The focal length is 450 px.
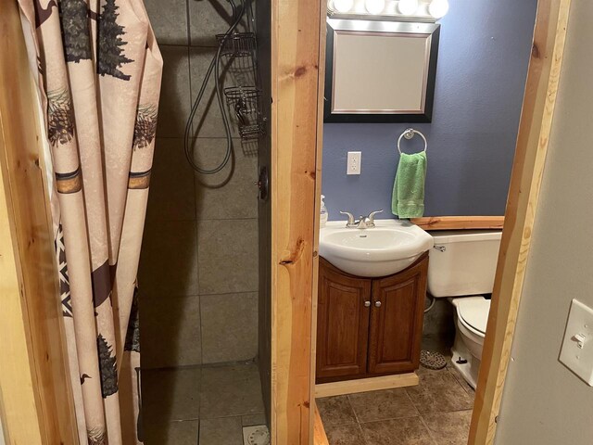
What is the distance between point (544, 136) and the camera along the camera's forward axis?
80cm

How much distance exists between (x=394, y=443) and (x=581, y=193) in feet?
5.53

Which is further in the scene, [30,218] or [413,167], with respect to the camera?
[413,167]

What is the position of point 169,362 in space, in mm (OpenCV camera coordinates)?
(-710, 782, 2492)

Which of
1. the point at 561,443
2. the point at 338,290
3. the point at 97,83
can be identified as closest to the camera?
the point at 561,443

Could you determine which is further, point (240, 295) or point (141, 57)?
point (240, 295)

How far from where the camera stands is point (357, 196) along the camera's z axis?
2.47 m

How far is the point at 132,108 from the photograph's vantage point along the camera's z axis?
94 centimetres

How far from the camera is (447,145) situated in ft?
8.17

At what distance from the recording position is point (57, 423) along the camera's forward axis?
943mm

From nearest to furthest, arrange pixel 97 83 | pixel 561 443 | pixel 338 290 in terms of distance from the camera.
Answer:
pixel 561 443, pixel 97 83, pixel 338 290

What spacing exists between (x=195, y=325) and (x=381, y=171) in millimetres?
1328

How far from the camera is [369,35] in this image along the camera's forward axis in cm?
225

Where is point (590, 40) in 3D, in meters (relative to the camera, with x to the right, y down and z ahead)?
(0.47, -0.29, 0.72)

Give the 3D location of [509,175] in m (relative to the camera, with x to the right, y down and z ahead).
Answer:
(1.24, -0.27, 2.61)

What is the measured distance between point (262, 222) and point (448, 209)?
1.17 m

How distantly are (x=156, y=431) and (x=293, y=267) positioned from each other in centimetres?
124

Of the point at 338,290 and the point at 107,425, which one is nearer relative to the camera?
the point at 107,425

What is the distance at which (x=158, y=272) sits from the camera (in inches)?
91.9

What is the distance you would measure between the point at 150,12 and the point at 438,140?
62.8 inches

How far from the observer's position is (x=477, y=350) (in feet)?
7.52

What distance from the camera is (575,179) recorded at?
749 millimetres

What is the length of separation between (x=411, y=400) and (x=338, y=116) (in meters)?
1.54
